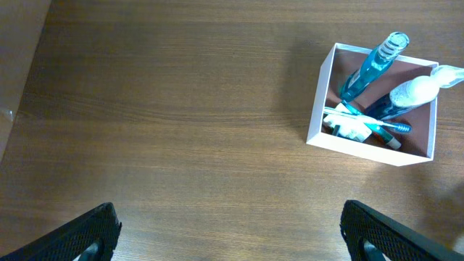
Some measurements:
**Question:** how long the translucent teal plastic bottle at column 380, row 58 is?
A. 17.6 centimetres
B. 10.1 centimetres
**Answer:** A

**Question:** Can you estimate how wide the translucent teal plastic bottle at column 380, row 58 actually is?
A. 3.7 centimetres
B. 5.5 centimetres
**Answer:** A

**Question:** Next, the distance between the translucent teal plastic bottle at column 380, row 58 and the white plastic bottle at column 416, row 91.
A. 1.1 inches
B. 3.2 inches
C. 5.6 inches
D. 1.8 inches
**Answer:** B

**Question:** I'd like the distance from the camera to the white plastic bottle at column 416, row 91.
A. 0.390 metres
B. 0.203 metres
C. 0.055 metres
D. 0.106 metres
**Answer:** A

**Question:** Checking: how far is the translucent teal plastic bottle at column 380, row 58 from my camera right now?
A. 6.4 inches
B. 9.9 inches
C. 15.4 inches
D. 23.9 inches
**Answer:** C

